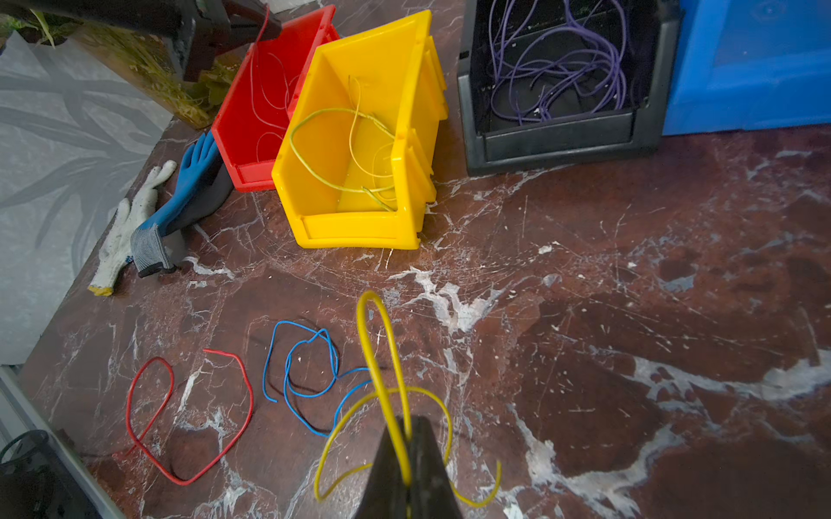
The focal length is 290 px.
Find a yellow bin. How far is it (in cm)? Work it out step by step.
Location: (355, 229)
Opposite edges: (358, 246), (361, 33)
Apparent size = √((361 − 358)² + (246 − 33)²) = 213 px
Actual size ≈ 18.3 cm
Depth = focal length × actual size ÷ apparent size = 290 × 18.3 ÷ 213 = 24.9 cm
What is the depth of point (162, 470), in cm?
27.1
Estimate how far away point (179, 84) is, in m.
0.459
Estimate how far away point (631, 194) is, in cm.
20.7
